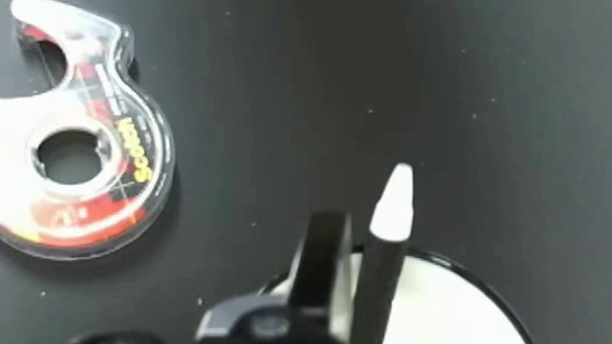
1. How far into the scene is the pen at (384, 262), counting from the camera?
22.0 cm
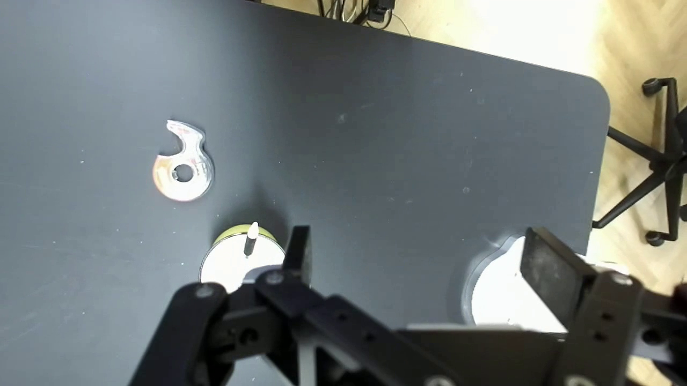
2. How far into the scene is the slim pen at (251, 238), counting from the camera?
39.6 cm
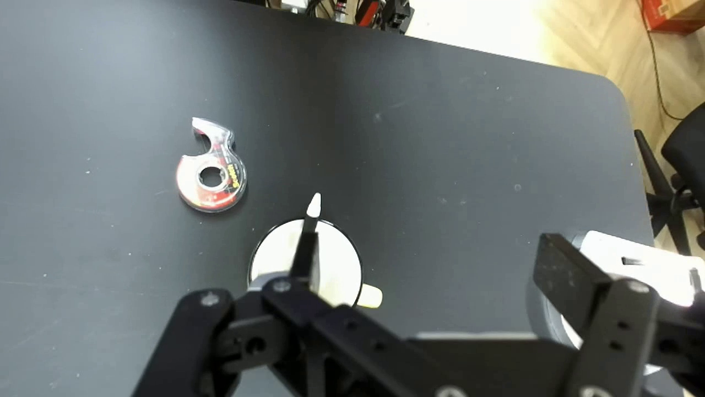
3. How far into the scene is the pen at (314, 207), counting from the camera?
32.5 cm
